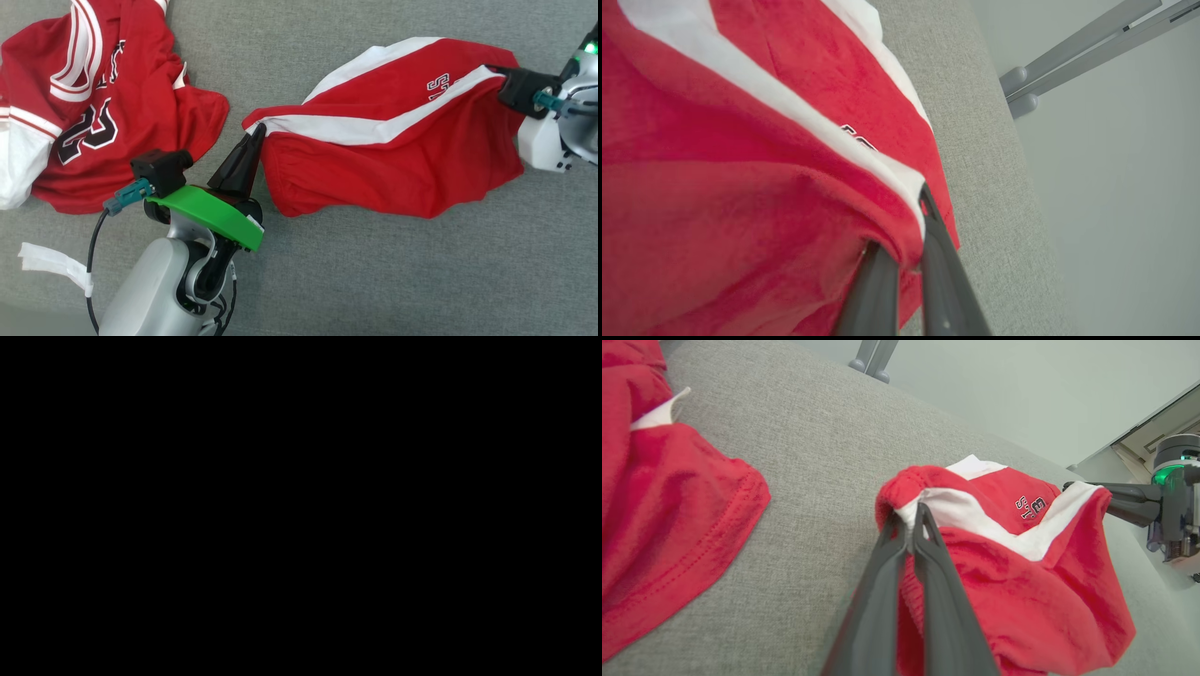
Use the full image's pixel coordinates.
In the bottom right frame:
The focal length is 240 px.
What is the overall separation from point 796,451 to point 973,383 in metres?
0.636

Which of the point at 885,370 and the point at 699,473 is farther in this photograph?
the point at 885,370

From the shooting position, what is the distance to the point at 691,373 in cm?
16.0

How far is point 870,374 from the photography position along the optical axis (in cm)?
59.4

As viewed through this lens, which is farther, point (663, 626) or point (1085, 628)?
point (1085, 628)

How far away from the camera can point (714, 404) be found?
0.510ft

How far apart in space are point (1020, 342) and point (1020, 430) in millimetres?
313

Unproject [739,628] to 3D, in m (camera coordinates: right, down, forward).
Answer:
(-0.072, 0.054, 0.107)

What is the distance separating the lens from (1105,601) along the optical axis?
0.626ft

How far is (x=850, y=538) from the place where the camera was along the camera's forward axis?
15.5 centimetres

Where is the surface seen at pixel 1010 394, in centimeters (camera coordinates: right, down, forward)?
(33.0, -34.2, 69.3)

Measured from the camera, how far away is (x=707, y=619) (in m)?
0.103

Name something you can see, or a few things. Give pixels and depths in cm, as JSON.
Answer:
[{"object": "red cloth", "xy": [1030, 603], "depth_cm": 14.5}]

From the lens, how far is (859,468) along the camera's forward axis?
189 millimetres

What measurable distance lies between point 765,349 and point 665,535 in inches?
8.03

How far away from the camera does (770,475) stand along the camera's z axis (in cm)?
14.9

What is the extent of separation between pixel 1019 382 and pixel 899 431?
60.7 centimetres

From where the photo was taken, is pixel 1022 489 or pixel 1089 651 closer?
pixel 1089 651
